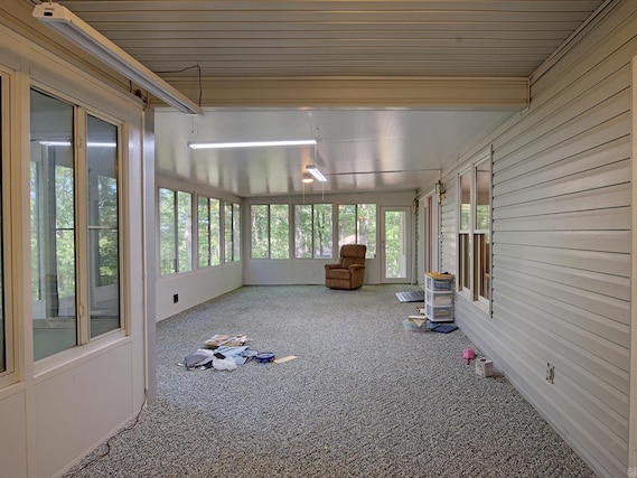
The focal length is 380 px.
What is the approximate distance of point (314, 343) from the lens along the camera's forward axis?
452cm

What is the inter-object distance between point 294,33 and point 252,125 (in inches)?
61.4

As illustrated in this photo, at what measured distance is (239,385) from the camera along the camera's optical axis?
10.7ft

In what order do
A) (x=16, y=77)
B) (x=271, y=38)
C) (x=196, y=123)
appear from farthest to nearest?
(x=196, y=123), (x=271, y=38), (x=16, y=77)

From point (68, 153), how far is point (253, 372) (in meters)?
2.37

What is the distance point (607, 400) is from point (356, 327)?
11.4 feet

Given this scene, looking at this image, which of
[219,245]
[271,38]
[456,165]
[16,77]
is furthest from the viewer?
[219,245]

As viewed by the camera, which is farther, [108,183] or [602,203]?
[108,183]

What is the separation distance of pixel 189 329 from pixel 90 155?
11.2ft

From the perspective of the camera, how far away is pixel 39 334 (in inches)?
80.4

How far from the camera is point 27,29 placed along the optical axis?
186 cm

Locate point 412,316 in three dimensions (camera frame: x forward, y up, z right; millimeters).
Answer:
(5665, -1161, 1413)

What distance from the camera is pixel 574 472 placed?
2.00 m

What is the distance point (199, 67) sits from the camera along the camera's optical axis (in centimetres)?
260

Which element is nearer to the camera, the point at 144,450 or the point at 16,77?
the point at 16,77

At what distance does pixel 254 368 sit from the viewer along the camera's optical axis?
12.0 ft

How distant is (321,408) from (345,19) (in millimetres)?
2533

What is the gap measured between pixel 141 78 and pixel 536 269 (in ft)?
9.33

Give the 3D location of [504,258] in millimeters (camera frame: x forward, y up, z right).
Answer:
(3412, -173, 1685)

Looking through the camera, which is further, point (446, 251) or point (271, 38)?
point (446, 251)

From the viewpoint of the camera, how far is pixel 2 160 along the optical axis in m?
1.77

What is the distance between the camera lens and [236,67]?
2600mm

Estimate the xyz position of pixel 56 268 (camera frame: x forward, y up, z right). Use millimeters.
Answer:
(2186, -167, -1501)
